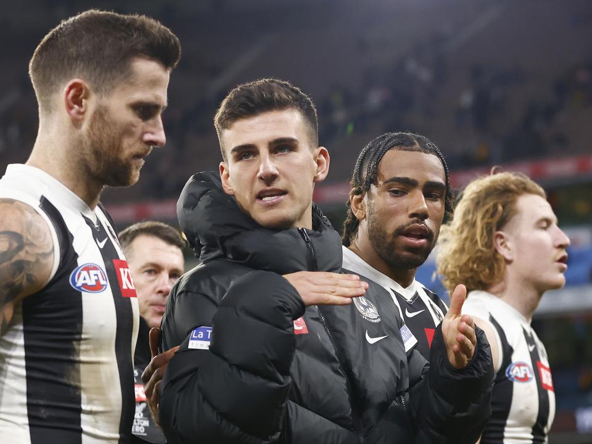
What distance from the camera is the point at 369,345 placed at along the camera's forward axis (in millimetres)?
2982

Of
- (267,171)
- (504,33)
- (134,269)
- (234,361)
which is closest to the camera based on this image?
(234,361)

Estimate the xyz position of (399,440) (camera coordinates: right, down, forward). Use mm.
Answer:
(362, 766, 2907)

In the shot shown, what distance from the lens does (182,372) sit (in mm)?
2583

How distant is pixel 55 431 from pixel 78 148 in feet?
3.01

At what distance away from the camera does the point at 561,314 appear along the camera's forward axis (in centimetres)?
1928

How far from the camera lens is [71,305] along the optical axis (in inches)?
99.0

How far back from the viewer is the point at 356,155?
24.0 meters

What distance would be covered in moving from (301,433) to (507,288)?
8.23 feet

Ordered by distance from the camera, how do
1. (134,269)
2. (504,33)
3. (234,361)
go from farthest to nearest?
(504,33), (134,269), (234,361)

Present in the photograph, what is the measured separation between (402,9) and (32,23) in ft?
50.6

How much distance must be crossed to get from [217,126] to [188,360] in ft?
3.17

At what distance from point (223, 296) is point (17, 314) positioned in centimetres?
64

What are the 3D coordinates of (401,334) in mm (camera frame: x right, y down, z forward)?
(423, 451, 3320)

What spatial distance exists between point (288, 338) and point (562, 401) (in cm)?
1718

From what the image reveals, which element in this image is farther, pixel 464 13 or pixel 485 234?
pixel 464 13

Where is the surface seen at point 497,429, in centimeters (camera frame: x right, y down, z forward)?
(104, 107, 428)

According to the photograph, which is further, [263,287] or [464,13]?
[464,13]

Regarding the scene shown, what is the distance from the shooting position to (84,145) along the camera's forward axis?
2717 mm

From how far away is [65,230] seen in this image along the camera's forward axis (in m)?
2.58

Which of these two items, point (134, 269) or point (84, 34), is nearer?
point (84, 34)

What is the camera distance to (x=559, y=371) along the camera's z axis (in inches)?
809

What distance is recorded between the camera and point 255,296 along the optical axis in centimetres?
250
